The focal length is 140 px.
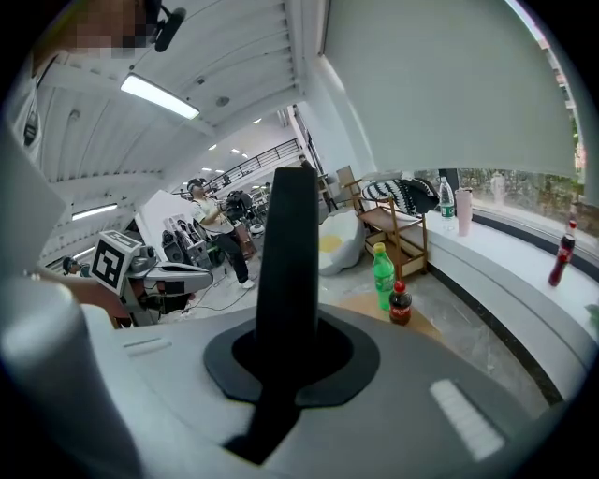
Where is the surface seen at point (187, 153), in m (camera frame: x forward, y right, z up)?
(2.504, -2.600, 1.909)

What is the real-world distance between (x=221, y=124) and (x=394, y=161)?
3237 millimetres

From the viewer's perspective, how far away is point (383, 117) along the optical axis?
3.083ft

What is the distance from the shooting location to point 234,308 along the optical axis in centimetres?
153.9

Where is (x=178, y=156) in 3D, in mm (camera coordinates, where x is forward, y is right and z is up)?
(2505, -2908, 1903)

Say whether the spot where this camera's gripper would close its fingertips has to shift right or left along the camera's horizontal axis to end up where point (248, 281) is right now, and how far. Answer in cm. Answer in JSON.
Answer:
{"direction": "left", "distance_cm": 75.1}

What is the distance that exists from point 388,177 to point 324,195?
2.597m

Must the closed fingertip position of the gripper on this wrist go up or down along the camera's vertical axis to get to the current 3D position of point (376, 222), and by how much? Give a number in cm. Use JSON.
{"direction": "up", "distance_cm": 16.6}

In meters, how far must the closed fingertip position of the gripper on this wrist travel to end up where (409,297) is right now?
0.358

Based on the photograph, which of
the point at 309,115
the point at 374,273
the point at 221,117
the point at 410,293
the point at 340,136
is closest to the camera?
the point at 374,273

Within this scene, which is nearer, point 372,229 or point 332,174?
point 372,229

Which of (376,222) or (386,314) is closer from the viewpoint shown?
(386,314)

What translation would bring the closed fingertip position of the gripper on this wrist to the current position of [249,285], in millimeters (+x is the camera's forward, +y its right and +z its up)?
(1799, -711, -667)

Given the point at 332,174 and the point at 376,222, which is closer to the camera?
the point at 376,222

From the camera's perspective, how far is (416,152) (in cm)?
80.7

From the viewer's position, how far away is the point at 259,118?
2.335 m

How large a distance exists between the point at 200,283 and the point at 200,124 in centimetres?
317.9

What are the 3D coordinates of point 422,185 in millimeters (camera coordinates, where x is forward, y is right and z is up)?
(656, 731, 298)

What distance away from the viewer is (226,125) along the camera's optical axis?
2.304m

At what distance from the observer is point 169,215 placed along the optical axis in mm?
4662

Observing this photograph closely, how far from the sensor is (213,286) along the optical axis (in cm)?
230.8

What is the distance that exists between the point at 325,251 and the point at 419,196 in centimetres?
106.0

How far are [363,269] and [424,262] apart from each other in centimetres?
55.3

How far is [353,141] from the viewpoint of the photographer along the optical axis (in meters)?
1.458

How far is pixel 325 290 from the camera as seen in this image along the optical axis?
1.258m

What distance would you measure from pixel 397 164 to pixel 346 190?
3.146 feet

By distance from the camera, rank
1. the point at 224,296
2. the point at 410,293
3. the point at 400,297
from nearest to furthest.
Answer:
1. the point at 400,297
2. the point at 410,293
3. the point at 224,296
